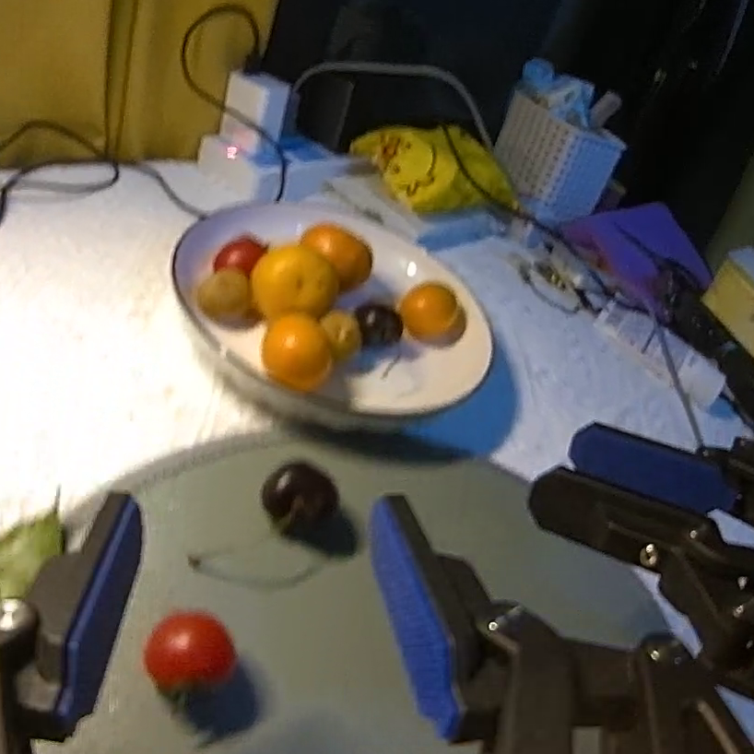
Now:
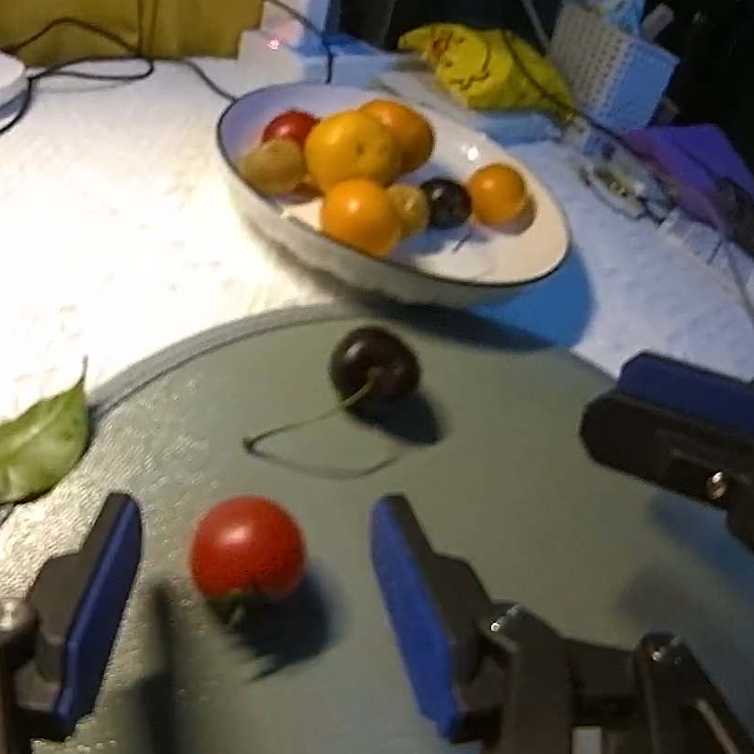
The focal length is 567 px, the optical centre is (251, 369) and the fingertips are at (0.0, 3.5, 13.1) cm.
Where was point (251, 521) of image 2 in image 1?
[192, 630]
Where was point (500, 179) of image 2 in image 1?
[431, 298]
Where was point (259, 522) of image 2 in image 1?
[198, 630]
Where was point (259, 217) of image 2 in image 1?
[206, 350]
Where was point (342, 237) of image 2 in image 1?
[277, 374]
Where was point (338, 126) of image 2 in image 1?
[281, 260]
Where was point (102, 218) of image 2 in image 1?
[69, 345]
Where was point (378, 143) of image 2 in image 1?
[316, 276]
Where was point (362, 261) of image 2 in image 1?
[295, 394]
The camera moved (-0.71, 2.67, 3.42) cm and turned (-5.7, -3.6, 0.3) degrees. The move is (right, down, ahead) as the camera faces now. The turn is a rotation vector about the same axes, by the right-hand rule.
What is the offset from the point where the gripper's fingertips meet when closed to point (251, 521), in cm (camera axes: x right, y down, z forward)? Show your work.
Same point in image 1: (192, 630)
Lens distortion: too large to triangulate
Depth ≈ 12.1 cm
Right of the camera = (x - centre x) · depth / focal length = (251 - 251) · 12.1 / 567 = 0.0 cm
Down from the camera = (y - centre y) · depth / focal length = (521 - 369) · 12.1 / 567 = 3.2 cm
Offset = (right, down, depth) - fingertips = (0.0, 3.2, 12.1) - (0.0, 3.5, 13.1) = (0.0, -0.3, -1.0) cm
Between the fingers? yes
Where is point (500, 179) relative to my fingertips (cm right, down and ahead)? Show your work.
Same point in image 1: (431, 298)
Lens distortion: too large to triangulate
Depth ≈ 25.3 cm
Right of the camera ≈ 12.4 cm
Down from the camera ≈ -9.5 cm
Offset = (right, down, depth) - fingertips = (12.4, -9.5, 25.3) - (0.0, 3.5, 13.1) = (12.4, -13.0, 12.2) cm
Between the fingers? no
